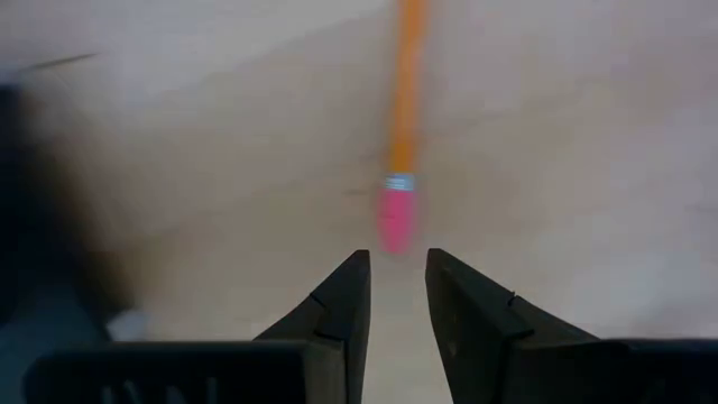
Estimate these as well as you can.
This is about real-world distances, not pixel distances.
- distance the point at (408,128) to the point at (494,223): 2 in
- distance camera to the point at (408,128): 5 in
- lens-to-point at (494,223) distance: 5 in
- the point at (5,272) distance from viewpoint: 5 in
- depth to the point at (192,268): 6 in
